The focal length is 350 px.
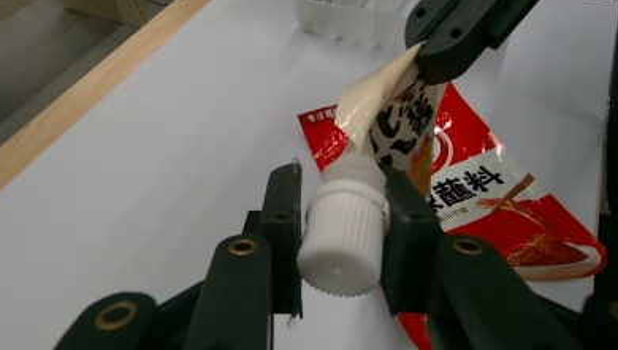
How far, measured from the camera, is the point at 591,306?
0.06 m

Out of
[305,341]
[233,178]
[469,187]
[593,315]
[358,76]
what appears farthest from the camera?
[358,76]

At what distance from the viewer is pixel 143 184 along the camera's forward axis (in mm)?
323

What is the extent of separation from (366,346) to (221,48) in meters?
0.37

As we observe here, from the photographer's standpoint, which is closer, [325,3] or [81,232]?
[81,232]

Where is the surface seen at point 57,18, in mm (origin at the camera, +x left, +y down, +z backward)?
(1267, -792, -1676)

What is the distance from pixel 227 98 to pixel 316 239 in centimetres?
32.9

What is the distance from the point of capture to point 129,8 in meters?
1.49

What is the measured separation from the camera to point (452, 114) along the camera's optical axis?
33.1cm

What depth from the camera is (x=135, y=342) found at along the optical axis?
0.05m

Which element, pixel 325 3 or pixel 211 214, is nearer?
pixel 211 214

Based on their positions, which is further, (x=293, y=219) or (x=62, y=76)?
(x=62, y=76)

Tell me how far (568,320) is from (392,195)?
0.04 meters

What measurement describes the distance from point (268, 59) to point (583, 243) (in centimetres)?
34.7

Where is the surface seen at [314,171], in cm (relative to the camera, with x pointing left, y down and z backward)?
(-0.5, -0.3, -31.5)

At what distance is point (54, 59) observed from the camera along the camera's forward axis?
1.49 meters

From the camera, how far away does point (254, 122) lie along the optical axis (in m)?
0.35

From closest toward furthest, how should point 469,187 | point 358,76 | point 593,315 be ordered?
point 593,315 < point 469,187 < point 358,76

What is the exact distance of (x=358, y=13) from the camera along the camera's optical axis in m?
0.38

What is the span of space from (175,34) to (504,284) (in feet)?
1.63

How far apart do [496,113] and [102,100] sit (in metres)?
0.43

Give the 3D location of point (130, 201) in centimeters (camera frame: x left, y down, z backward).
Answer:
(16.5, 2.5, -31.3)

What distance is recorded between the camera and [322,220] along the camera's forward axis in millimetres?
81
